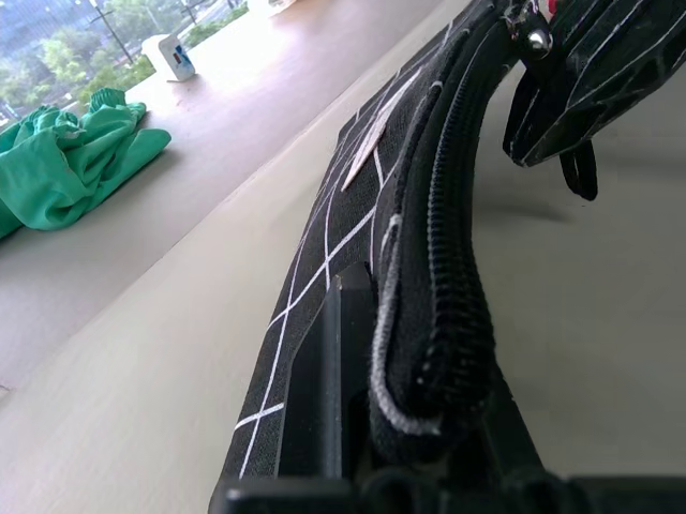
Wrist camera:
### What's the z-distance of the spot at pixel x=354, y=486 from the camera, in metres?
0.050 m

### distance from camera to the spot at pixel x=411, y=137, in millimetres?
82 mm

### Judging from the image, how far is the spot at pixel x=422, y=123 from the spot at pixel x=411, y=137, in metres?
0.003 m

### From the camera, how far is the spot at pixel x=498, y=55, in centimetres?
9.4 cm

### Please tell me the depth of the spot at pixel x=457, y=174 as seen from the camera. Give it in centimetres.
7.0 cm

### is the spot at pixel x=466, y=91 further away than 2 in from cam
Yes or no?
Yes

